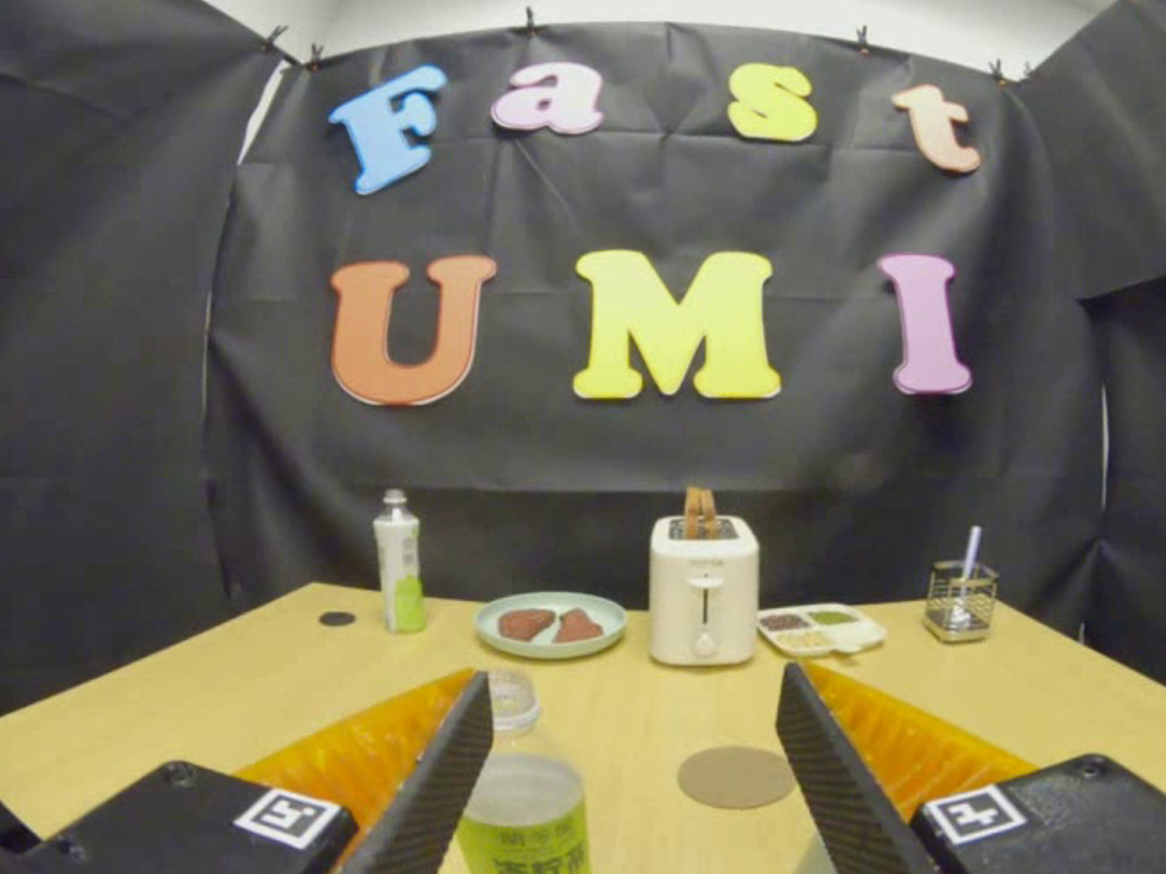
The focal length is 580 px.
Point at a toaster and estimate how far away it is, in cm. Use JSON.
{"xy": [701, 566], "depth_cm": 60.2}
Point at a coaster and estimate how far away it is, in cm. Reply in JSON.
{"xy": [733, 776], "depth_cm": 37.8}
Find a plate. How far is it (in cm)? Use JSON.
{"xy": [558, 601], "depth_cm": 81.1}
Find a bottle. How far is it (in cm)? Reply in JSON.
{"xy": [391, 527], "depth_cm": 66.4}
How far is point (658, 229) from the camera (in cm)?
97.1
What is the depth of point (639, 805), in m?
0.340
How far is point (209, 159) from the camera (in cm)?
76.1
